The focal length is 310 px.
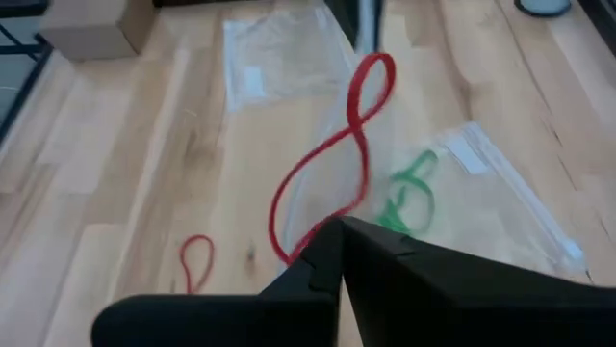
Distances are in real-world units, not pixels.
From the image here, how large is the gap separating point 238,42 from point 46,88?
0.260 metres

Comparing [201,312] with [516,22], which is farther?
[516,22]

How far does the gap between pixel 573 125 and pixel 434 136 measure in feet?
0.469

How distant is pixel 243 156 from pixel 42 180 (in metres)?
0.225

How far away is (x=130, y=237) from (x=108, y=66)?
25.9 centimetres

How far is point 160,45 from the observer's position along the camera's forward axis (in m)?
0.430

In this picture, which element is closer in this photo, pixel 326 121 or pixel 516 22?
pixel 326 121

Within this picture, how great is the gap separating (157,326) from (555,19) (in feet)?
1.752

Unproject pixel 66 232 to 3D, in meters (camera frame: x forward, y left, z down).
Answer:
(0.306, 0.241, 0.057)

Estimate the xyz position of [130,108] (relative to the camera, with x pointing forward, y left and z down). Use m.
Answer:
(0.379, 0.220, -0.082)

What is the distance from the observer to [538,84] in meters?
0.349

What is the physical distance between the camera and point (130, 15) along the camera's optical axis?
0.405 metres

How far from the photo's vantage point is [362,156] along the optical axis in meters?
0.315

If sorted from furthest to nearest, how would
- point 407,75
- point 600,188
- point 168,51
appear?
point 168,51 → point 407,75 → point 600,188

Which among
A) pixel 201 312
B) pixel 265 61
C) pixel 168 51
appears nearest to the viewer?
pixel 201 312

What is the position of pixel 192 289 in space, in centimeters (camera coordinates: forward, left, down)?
(27.1, 10.3, 10.0)

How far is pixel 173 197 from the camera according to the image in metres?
0.316

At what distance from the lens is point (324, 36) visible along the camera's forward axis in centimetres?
41.0

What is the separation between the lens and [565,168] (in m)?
0.299

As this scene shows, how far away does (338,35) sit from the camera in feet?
1.341

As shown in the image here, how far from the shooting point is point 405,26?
1.342 ft

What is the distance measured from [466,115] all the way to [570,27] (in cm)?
20.3

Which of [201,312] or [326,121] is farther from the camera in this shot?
[326,121]
